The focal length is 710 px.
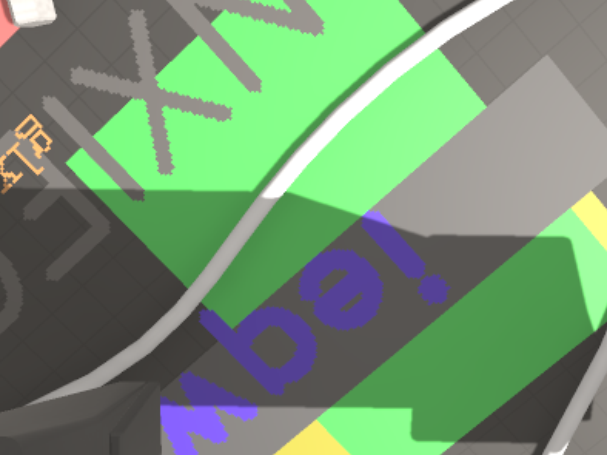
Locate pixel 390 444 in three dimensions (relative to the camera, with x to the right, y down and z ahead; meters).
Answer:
(0.019, 0.047, 0.151)

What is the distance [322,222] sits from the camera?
0.464 feet

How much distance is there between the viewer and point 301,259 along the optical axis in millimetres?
143

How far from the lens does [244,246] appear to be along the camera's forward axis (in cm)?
14.3

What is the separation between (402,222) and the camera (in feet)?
0.461

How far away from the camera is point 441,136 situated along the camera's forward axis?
5.38 inches

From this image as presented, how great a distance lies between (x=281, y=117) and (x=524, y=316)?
0.064 metres

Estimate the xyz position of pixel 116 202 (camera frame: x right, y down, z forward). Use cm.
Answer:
(-3.7, -0.5, 14.3)

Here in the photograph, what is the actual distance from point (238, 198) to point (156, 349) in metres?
0.036

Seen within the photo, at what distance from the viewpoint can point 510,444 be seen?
149 millimetres

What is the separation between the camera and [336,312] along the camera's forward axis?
0.145 metres

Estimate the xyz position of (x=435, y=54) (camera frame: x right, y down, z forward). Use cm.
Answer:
(2.5, -3.3, 13.4)

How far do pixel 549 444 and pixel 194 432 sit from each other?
75 mm

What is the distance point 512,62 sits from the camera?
133 millimetres

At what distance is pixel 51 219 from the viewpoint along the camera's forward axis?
0.473ft
